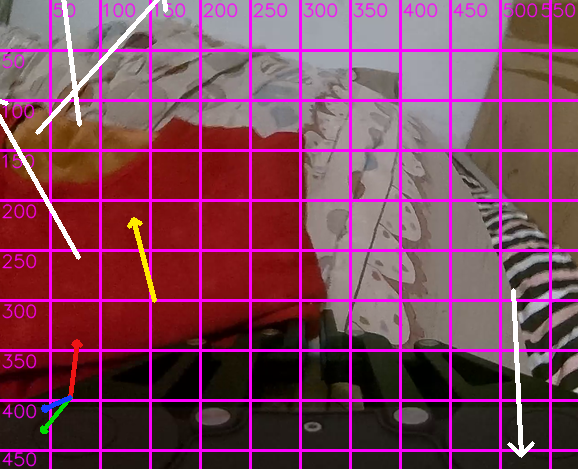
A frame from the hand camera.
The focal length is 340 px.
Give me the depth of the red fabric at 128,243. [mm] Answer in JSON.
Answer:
{"estimate_mm": 161}
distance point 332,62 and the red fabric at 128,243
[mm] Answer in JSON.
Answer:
{"estimate_mm": 1082}
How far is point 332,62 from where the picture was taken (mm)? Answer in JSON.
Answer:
{"estimate_mm": 1040}
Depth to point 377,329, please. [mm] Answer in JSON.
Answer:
{"estimate_mm": 164}
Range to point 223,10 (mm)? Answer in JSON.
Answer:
{"estimate_mm": 987}
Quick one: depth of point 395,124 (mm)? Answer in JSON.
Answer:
{"estimate_mm": 378}
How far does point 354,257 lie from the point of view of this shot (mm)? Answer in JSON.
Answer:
{"estimate_mm": 208}
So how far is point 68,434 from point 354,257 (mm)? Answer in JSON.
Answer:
{"estimate_mm": 185}
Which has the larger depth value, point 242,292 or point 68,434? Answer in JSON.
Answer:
{"estimate": "point 242,292"}
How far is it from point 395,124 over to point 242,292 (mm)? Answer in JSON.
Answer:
{"estimate_mm": 322}
